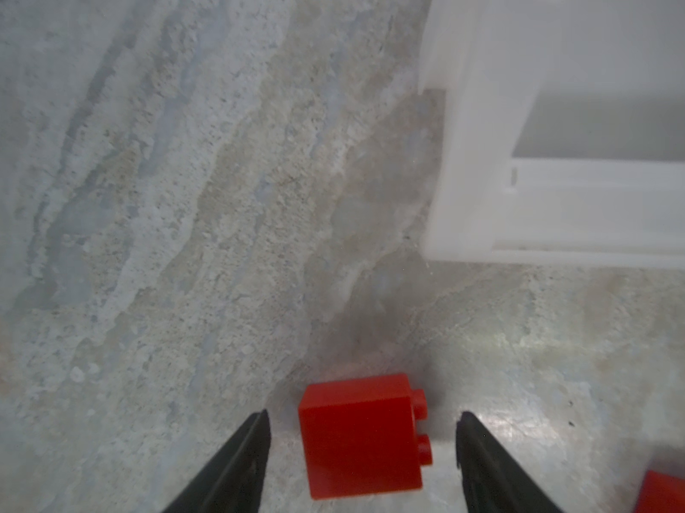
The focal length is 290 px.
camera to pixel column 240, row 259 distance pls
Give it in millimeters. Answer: 111 mm
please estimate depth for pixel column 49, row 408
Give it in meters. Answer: 0.124 m
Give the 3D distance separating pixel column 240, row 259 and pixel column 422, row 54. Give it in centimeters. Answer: 9.4 cm
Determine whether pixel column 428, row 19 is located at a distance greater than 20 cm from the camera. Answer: nope
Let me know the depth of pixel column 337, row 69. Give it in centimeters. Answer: 10.3 cm
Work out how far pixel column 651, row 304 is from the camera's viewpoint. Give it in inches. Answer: 3.7 in
